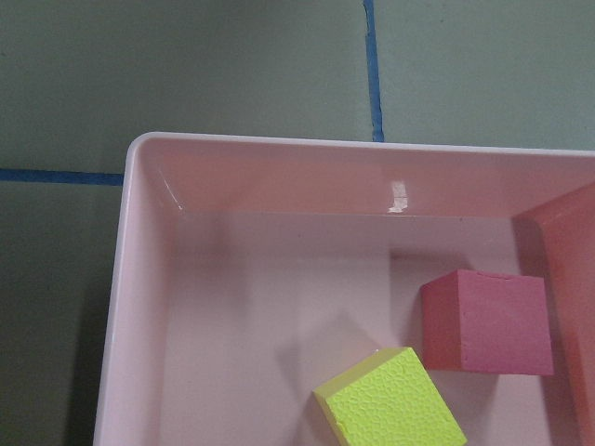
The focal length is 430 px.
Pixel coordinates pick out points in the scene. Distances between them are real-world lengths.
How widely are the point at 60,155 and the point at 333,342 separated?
259 millimetres

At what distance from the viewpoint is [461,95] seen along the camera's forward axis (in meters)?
0.406

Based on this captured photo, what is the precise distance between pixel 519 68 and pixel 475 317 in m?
0.279

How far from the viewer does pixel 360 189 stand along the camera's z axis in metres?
0.311

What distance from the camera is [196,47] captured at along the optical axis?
0.390 meters

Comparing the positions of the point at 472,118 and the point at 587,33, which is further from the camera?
the point at 587,33

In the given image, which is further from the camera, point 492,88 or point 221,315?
point 492,88

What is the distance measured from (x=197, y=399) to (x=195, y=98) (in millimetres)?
242

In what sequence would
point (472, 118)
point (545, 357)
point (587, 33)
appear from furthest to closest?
point (587, 33) → point (472, 118) → point (545, 357)

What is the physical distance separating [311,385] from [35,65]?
347mm

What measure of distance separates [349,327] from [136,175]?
18.5 centimetres

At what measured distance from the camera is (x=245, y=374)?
0.306 m

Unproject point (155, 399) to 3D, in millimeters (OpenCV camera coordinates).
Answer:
(-93, 114, 283)

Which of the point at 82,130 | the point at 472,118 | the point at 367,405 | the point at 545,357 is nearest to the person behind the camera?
the point at 367,405

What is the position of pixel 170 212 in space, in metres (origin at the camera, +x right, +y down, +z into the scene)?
(-0.095, -0.010, 0.323)

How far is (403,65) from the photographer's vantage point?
1.344 feet

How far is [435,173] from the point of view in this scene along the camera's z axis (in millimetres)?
290

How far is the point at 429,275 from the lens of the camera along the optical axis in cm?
34.4

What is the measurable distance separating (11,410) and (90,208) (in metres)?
0.147

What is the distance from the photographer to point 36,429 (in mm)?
284

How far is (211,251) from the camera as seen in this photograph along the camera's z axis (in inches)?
13.01

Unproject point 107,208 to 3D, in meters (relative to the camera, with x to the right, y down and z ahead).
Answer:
(-0.147, -0.013, 0.335)
